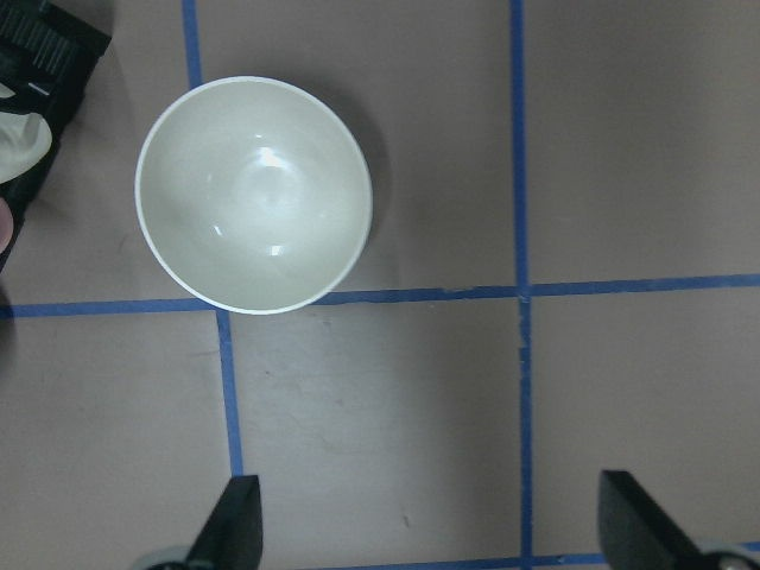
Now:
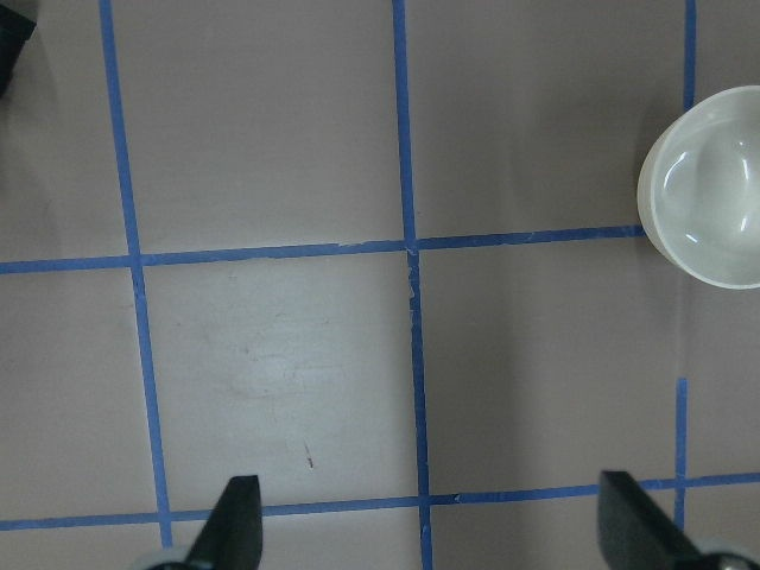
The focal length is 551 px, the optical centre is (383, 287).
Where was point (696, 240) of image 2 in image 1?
out of view
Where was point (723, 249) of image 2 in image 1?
out of view
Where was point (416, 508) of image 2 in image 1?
[517, 568]
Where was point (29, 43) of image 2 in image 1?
[103, 59]
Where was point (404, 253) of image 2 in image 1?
[515, 300]
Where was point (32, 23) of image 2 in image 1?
[107, 36]
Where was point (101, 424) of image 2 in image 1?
[178, 479]
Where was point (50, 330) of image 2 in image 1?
[124, 378]
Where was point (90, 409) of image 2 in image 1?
[167, 462]
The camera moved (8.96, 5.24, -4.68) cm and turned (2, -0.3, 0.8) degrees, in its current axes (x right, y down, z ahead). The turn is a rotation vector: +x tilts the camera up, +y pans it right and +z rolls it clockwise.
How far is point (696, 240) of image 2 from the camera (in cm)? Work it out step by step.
Match in image 1: out of view, so can't triangulate
Depth by eye ≈ 47.7 cm
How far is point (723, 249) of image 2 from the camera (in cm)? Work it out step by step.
Match in image 1: out of view, so can't triangulate
Depth by eye ≈ 47.2 cm
